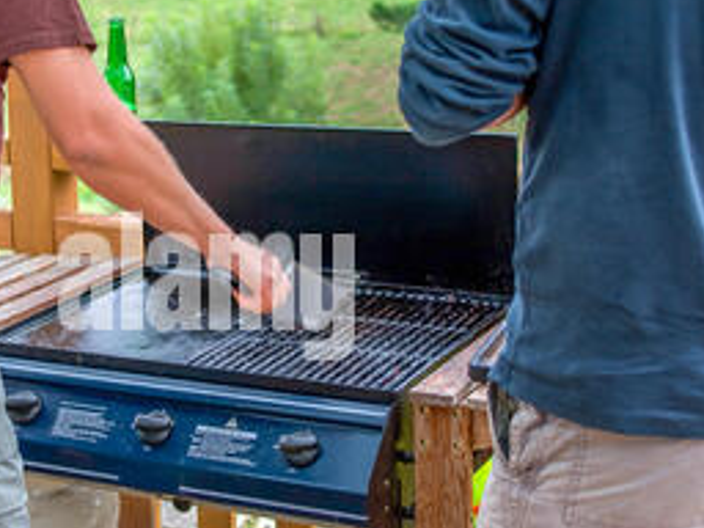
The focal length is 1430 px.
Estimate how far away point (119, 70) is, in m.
2.795
